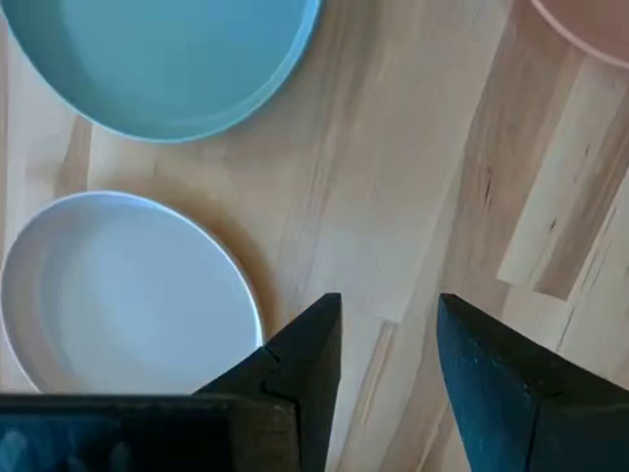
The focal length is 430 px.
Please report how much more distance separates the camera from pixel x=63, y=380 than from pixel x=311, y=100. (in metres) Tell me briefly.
Approximately 0.096 metres.

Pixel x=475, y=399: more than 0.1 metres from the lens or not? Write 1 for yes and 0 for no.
0

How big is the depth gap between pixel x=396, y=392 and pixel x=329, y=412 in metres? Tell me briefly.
Roughly 0.193 metres farther from the camera.

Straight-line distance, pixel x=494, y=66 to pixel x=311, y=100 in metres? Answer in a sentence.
They're about 0.102 metres apart.

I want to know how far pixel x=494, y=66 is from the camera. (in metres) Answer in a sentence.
Its depth is about 0.218 metres.

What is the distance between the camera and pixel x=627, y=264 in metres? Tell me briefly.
Somewhere near 0.225 metres.

